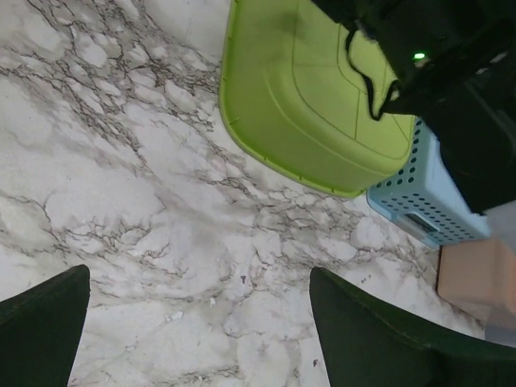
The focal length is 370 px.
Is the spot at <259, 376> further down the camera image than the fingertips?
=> Yes
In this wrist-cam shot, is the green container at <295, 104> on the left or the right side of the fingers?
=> Right
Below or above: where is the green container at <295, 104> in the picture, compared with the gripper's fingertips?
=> Above
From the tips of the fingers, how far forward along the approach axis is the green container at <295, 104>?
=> 24.9 cm
